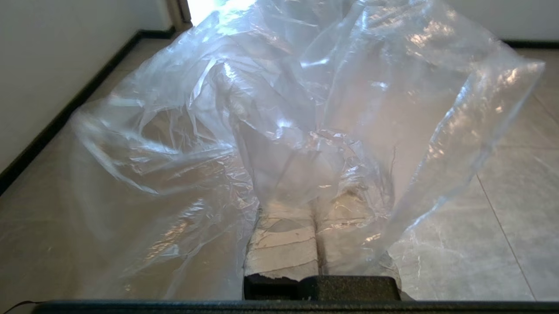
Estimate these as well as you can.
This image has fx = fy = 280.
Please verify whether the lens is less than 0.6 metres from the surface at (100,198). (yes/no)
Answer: no
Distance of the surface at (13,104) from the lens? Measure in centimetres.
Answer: 95.3
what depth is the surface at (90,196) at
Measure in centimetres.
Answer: 89.3
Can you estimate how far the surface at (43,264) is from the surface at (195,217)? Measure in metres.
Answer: 0.401
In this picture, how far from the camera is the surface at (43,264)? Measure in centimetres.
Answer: 74.7
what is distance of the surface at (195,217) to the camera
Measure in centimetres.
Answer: 83.4
